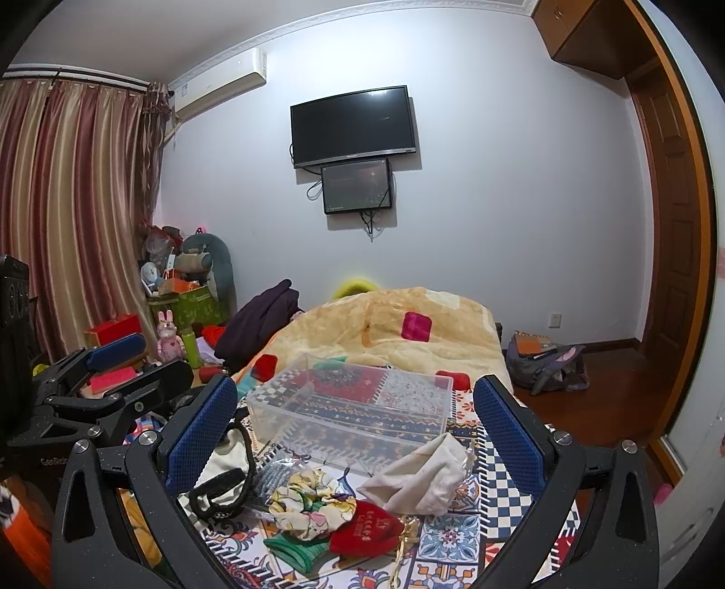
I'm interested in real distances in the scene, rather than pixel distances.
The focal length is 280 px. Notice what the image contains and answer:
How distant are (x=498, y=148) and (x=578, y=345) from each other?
1188 mm

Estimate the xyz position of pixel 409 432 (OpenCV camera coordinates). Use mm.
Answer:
(83, 196, 379)

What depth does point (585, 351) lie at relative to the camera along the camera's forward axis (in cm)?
141.4

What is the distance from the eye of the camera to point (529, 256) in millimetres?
1420

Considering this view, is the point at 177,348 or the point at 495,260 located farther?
the point at 495,260

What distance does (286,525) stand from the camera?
0.614 ft

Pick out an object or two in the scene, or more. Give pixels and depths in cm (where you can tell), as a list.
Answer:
- red pouch (367, 532): 18.9 cm
- yellow floral scrunchie (313, 503): 22.2 cm
- folded beige quilt (408, 326): 81.8 cm
- backpack (544, 362): 116.0 cm
- clear plastic box (353, 408)
- white cloth bag (421, 480): 22.5 cm

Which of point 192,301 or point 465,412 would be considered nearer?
point 465,412

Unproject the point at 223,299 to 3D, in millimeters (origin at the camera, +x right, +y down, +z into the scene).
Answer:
(-915, -9, 1816)

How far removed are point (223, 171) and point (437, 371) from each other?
6.323ft

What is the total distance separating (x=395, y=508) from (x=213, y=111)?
8.128 feet

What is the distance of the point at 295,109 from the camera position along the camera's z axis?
142.6cm

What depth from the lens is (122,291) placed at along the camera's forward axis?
1.437 m

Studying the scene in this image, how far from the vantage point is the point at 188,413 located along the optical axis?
0.076 m

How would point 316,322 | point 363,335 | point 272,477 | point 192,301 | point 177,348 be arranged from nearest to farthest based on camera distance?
1. point 272,477
2. point 363,335
3. point 316,322
4. point 177,348
5. point 192,301

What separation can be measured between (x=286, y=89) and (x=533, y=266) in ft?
6.479

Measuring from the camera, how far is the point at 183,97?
58.89 inches

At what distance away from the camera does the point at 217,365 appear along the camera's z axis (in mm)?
1026
